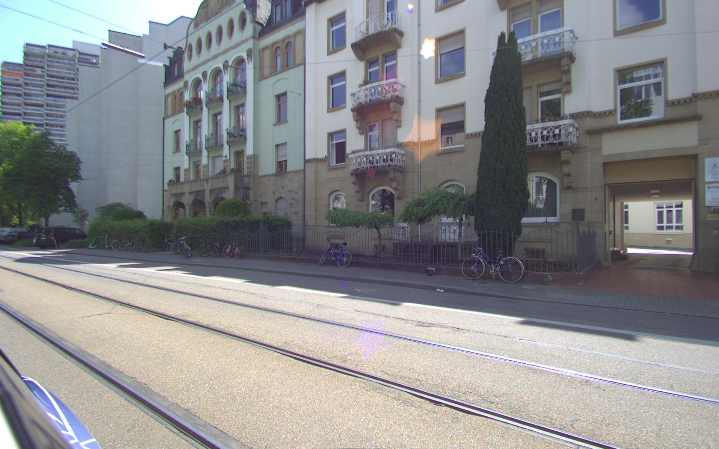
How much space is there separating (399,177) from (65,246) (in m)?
31.7

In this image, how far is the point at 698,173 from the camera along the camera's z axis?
42.7 ft

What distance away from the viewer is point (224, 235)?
63.8ft

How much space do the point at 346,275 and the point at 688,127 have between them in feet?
40.9

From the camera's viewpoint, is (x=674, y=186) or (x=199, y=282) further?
(x=674, y=186)

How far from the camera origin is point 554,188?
51.1 ft

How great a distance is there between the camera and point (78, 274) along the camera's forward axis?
13416 mm

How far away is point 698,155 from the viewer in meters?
12.8

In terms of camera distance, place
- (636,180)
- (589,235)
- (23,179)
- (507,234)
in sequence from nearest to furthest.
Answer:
(507,234) < (589,235) < (636,180) < (23,179)

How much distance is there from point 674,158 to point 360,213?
472 inches

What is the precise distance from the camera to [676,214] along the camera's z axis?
3047 centimetres

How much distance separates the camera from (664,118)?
1324 centimetres

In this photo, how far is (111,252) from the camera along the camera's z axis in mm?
27333

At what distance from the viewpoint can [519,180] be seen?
11.0 metres

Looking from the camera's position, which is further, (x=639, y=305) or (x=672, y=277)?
(x=672, y=277)

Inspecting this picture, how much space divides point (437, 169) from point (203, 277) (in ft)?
39.0

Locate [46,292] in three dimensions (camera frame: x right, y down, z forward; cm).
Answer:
(-739, 163, 898)

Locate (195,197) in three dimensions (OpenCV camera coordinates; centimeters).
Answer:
(-1219, -194, 2874)

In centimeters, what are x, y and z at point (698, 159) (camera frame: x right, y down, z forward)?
(1192, -213, 1293)

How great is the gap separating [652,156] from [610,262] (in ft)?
13.0

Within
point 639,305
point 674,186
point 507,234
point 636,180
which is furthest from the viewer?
point 674,186

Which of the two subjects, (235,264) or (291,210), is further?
(291,210)

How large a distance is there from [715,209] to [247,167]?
81.8ft
